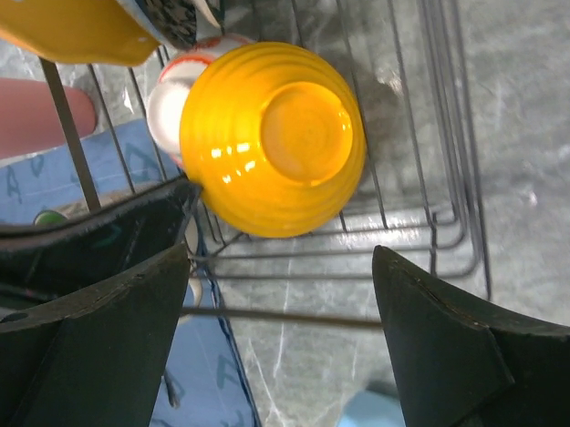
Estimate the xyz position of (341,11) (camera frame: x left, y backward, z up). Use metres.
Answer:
(-0.038, -0.239, 0.137)

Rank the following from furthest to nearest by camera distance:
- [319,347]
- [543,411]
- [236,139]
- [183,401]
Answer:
[183,401] → [319,347] → [236,139] → [543,411]

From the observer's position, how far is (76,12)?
0.211 meters

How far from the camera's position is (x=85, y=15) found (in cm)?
21.5

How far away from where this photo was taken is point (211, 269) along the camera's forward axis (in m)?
0.382

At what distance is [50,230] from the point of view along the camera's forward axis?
0.190 meters

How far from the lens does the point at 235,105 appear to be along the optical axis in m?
0.193

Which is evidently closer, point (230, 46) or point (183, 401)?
point (230, 46)

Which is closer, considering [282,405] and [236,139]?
[236,139]

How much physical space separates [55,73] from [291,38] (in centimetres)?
17.1

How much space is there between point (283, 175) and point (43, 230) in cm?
13.0

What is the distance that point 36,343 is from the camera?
0.063 m

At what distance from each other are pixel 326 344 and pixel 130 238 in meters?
0.213

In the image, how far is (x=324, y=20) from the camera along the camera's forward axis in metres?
0.247

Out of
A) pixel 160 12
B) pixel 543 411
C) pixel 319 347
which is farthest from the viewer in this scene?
pixel 319 347

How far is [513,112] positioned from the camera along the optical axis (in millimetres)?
208

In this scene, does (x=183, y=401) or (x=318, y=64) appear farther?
(x=183, y=401)

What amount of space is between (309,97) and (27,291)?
0.556ft

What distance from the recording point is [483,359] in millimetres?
62

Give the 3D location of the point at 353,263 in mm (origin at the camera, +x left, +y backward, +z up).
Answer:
(-56, -294, -41)

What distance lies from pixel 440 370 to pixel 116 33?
258 millimetres

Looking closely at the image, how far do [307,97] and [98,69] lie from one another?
29.4 centimetres

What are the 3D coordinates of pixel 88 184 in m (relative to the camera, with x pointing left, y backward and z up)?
(0.145, -0.266, 0.022)
